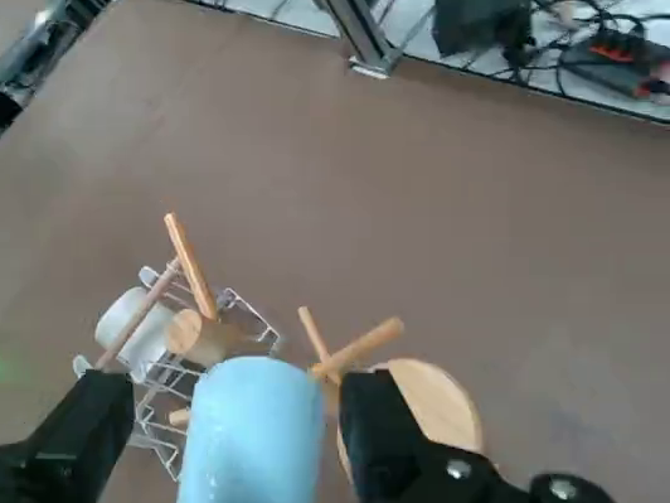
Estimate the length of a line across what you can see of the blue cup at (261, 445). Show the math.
Real size ≈ 6.6 cm
Edge pixels: (186, 436), (320, 452)
Apparent size = √((320 − 186)² + (452 − 436)²) = 135 px
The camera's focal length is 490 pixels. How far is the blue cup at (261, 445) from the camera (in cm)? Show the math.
Depth = focal length × real size / apparent size = 490 × 6.6 / 135 = 24.0 cm
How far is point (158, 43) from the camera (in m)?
1.27
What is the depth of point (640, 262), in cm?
45.1
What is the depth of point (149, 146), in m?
1.05
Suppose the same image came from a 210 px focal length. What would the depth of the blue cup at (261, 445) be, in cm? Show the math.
Depth = focal length × real size / apparent size = 210 × 6.6 / 135 = 10.3 cm
